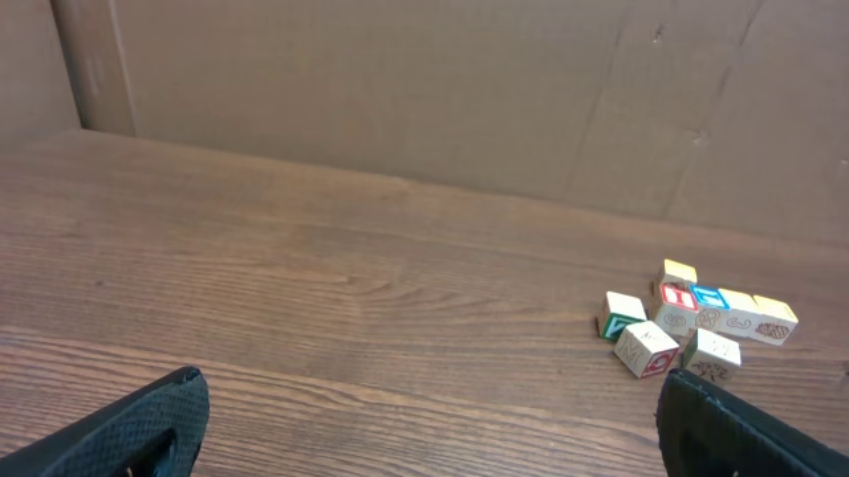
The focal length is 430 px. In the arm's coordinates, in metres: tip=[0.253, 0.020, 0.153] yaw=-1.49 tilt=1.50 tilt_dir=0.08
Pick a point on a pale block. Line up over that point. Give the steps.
Pale block: at (711, 353)
Where the gripper would land: below the image
Gap right in the image ≈ 0.242 m
Gap up in the image ≈ 0.178 m
Image right, in the arm's axes = (cos(yaw), sin(yaw)) = (cos(-1.49), sin(-1.49)) = (0.081, -0.997)
Image up, in the arm's axes = (-sin(yaw), cos(yaw)) = (0.997, 0.081)
Move = gap right × image right + gap up × image up = 0.242 × (0.081, -0.997) + 0.178 × (0.997, 0.081) = (0.197, -0.227) m
Goal = tip + move = (0.253, 0.020) + (0.197, -0.227) = (0.450, -0.207) m
Length of the move = √(0.197² + (-0.227)²) = 0.301 m
Already lined up (within 0.02 m)? 0.301 ≥ 0.02, so no
